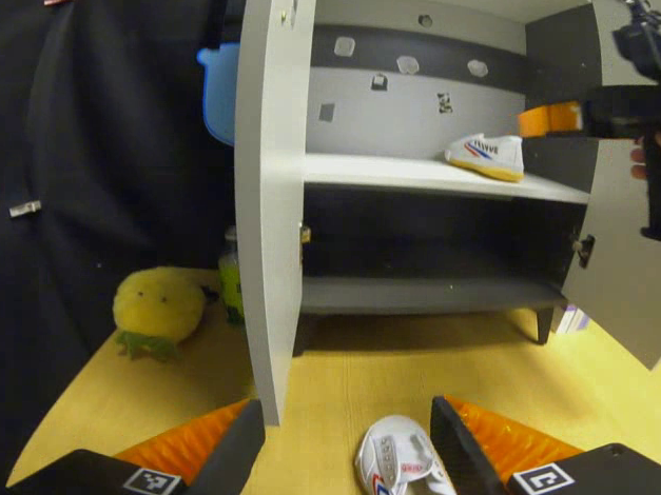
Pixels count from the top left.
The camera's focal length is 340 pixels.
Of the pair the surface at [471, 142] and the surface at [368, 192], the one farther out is the surface at [368, 192].
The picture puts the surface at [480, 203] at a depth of 65.9 cm.
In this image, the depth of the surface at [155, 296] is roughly 51.8 cm.
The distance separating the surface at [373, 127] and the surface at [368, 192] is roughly 14.8 cm.
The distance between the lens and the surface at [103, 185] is 73.7 cm.
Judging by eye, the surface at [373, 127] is 62.7 cm from the camera.
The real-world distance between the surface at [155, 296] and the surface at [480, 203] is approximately 66.5 cm.
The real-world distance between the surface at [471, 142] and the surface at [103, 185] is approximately 87.3 cm.
